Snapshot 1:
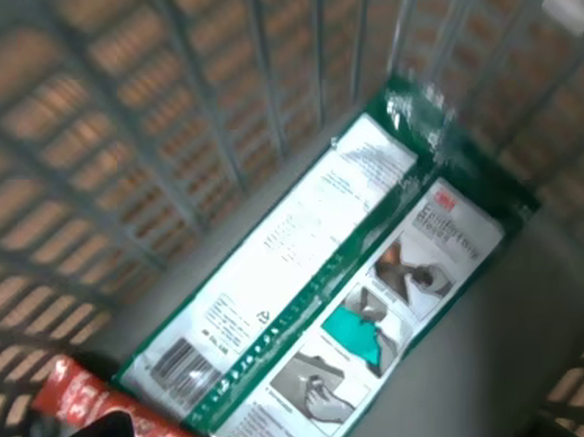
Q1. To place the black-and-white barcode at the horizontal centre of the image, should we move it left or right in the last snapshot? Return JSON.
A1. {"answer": "right"}

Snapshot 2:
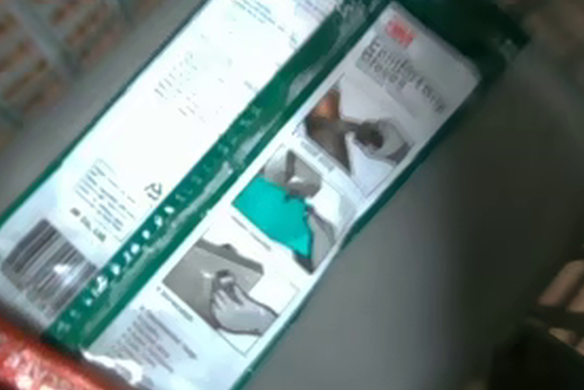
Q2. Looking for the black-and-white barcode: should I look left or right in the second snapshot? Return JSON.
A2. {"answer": "left"}

